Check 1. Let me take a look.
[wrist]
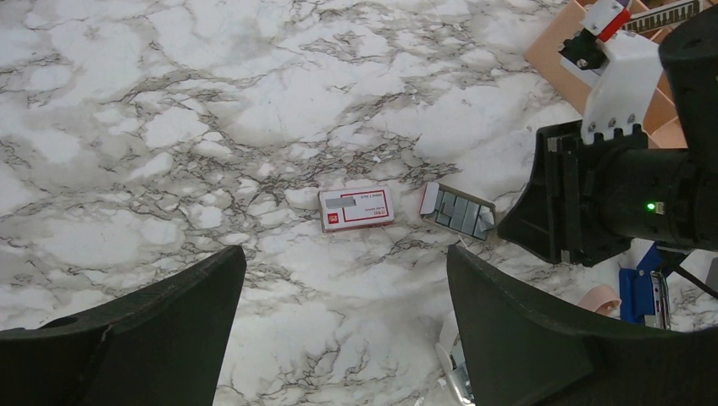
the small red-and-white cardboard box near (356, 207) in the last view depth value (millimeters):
346
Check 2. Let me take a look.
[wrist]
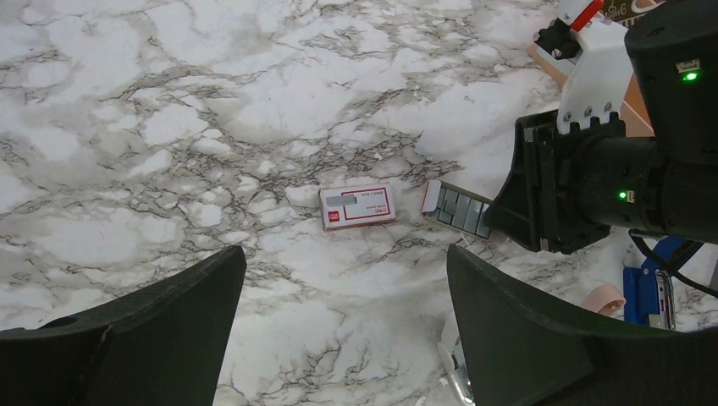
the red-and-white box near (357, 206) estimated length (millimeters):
68
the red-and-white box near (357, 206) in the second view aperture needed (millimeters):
37
